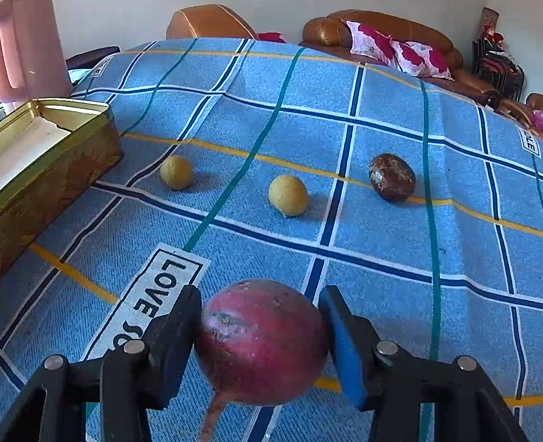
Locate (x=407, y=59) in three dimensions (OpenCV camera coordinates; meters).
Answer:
(1.169, -1.347, 1.912)

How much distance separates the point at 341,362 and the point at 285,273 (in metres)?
0.082

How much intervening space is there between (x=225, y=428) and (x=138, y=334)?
6.5cm

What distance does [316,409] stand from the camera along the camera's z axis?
0.108 m

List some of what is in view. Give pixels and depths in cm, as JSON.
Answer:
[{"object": "red fruit", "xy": [262, 342], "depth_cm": 8.3}, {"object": "blue cloth", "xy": [394, 122], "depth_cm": 25.4}, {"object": "gold tray", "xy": [24, 173], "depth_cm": 14.1}]

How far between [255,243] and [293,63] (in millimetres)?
230

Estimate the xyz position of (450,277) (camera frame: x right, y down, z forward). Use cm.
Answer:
(11.9, 3.7, 15.8)

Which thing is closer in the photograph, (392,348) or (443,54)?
(392,348)

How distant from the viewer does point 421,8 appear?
7.206ft

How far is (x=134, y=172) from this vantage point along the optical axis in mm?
221

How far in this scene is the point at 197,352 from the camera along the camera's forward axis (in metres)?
0.091

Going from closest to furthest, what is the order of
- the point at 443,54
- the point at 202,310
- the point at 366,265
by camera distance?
the point at 202,310
the point at 366,265
the point at 443,54

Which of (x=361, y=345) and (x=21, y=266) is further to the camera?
(x=21, y=266)

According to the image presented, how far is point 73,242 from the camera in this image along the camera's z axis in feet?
0.540

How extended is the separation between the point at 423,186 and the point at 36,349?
0.308m

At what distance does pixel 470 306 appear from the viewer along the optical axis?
143 mm

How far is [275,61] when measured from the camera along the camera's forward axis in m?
0.299

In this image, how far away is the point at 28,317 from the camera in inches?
4.70
